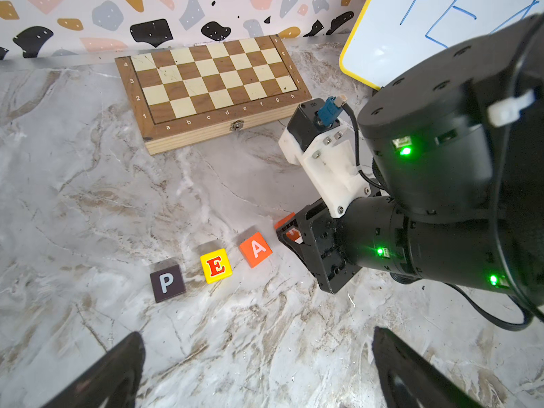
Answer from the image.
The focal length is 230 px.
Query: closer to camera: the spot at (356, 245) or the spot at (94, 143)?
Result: The spot at (356, 245).
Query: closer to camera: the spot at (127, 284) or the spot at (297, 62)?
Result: The spot at (127, 284).
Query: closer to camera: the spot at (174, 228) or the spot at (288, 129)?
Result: The spot at (288, 129).
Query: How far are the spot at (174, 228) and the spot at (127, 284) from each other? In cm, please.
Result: 7.2 cm.
